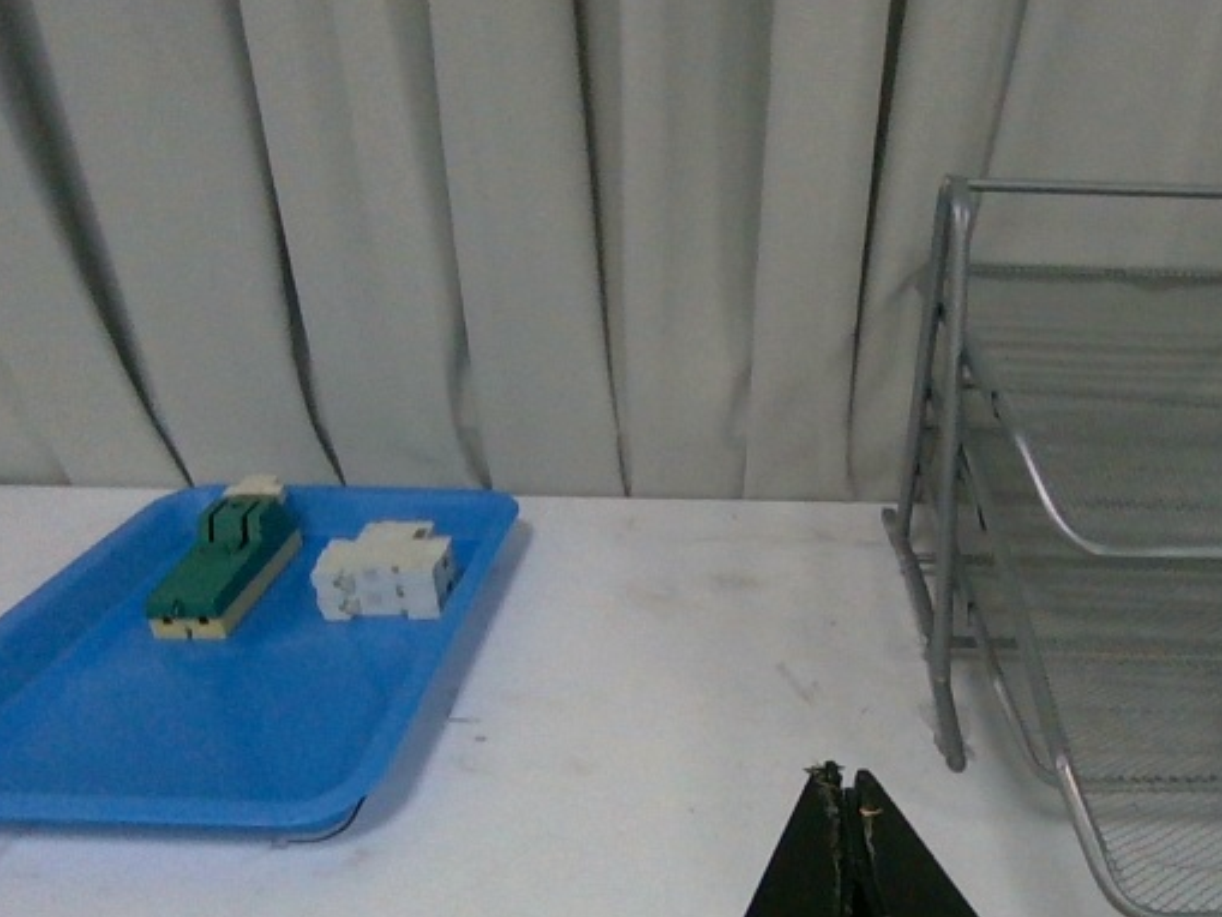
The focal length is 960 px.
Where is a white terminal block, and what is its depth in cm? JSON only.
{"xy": [382, 574], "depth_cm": 58.0}
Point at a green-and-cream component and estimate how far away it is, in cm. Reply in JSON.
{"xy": [217, 560], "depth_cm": 60.1}
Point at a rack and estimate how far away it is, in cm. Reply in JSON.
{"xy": [947, 579], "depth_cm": 49.7}
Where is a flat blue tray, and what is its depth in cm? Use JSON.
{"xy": [121, 718], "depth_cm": 50.9}
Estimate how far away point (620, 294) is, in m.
0.641
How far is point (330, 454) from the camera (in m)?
0.719
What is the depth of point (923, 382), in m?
0.590
